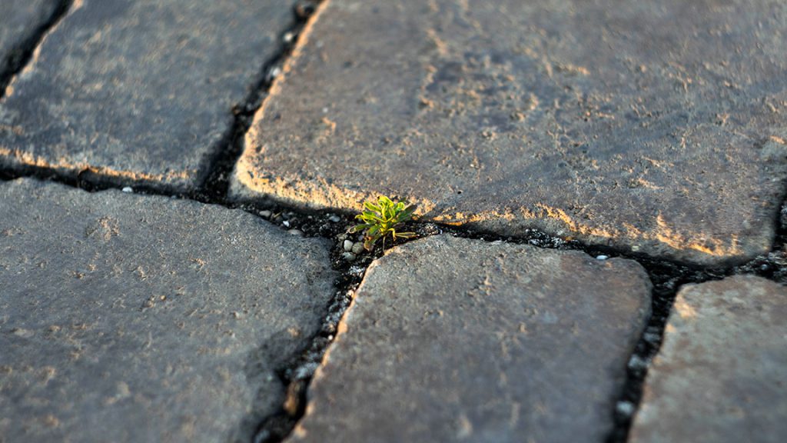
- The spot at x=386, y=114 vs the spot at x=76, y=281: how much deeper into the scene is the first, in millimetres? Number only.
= 59
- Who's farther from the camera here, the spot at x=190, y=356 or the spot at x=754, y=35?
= spot at x=754, y=35
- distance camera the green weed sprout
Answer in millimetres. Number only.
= 360
